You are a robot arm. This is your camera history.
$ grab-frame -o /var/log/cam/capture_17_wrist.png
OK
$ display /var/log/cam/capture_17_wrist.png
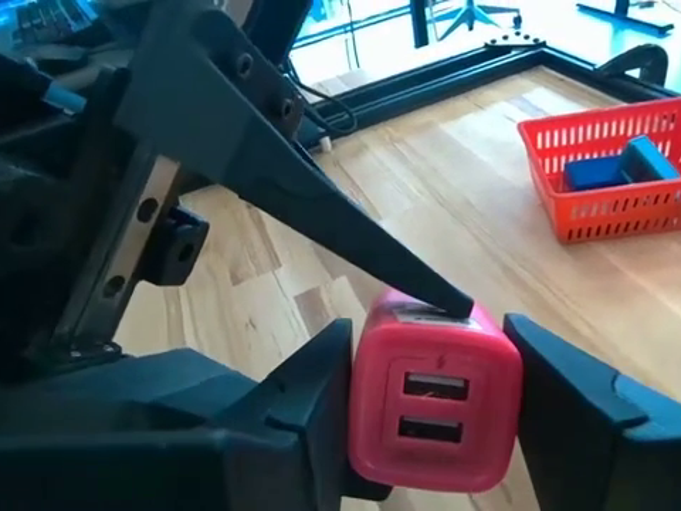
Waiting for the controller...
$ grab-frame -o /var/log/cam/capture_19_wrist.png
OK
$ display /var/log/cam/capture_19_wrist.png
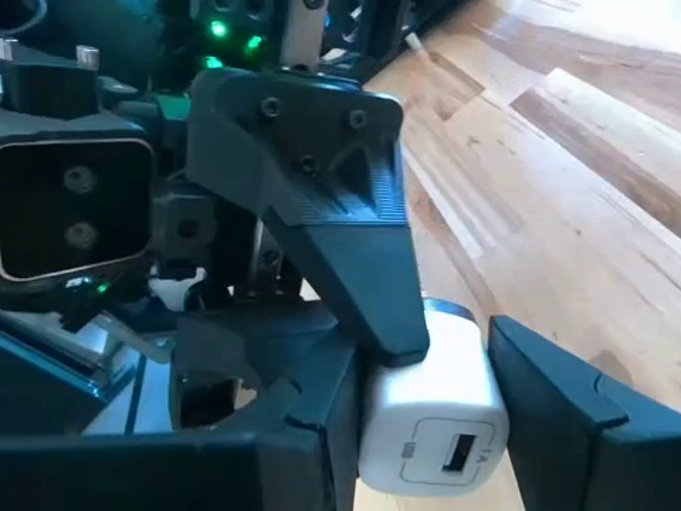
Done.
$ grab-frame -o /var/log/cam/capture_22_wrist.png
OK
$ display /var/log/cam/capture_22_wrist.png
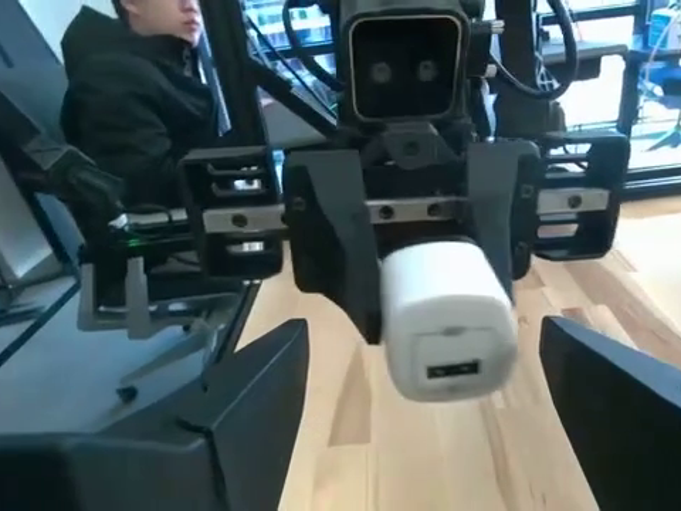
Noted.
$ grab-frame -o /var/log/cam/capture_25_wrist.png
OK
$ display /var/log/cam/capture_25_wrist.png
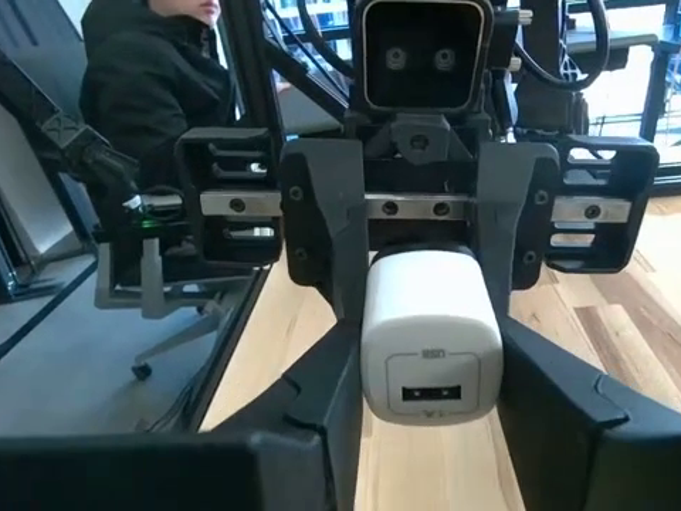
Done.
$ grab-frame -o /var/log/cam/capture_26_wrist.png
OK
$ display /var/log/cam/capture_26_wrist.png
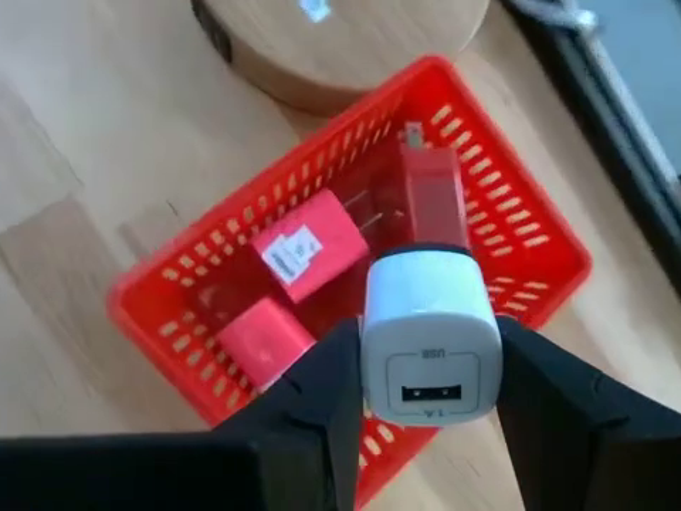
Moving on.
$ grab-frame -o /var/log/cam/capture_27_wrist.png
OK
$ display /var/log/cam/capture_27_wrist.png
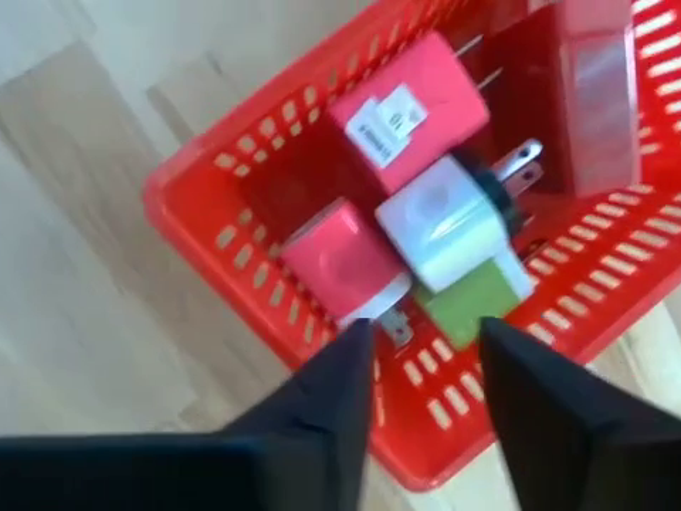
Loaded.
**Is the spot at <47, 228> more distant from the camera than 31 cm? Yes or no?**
no

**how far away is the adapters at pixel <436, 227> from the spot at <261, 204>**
The distance is about 6.4 cm.

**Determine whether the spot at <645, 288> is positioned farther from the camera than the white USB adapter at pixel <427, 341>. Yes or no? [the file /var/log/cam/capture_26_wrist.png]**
yes

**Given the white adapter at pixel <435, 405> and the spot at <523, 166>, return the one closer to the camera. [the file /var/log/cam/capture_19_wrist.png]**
Going with the white adapter at pixel <435, 405>.

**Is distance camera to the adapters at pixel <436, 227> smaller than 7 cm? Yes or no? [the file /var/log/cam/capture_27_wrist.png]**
no

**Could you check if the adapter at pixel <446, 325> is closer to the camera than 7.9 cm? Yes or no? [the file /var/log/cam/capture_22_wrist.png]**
no

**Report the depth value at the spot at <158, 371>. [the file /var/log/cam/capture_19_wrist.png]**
It's about 232.1 cm away.

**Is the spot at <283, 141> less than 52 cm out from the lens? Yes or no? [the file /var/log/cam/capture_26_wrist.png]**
yes

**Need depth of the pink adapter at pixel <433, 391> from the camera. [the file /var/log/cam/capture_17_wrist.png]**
Around 8.0 cm.

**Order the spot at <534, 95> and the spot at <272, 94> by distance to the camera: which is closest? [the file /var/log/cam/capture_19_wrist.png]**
Should be the spot at <272, 94>.

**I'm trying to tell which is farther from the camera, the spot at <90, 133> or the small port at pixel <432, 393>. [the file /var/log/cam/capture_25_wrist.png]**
The spot at <90, 133> is deeper.

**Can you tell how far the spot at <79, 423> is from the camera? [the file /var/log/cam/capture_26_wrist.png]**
Depth: 20.2 cm.

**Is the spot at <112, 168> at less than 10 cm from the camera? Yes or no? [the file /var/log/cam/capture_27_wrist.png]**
no

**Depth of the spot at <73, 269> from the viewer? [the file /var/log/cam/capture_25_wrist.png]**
Estimated at 253.6 cm.

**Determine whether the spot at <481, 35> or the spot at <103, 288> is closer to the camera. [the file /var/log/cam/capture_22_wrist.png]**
It's the spot at <481, 35>.

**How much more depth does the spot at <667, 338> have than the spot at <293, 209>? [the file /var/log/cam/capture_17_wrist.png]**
Close to 17.6 cm.

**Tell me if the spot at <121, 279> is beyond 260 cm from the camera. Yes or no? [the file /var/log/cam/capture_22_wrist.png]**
no

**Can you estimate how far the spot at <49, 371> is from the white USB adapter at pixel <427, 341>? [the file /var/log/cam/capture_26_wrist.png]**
The distance is about 17.9 cm.

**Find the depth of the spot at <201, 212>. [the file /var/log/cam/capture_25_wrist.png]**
That's 19.0 cm.

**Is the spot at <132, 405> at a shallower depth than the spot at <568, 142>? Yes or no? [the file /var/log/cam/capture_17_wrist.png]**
yes

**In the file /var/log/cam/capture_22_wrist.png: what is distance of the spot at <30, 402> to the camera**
Somewhere near 175.0 cm.

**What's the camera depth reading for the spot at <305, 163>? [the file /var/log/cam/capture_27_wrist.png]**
Looks like 16.3 cm.

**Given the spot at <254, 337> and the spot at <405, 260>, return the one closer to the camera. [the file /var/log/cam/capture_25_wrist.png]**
It's the spot at <405, 260>.

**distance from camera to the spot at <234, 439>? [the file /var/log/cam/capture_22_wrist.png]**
Depth: 6.8 cm.

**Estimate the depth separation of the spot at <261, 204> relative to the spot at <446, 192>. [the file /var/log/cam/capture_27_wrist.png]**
3.3 cm behind.

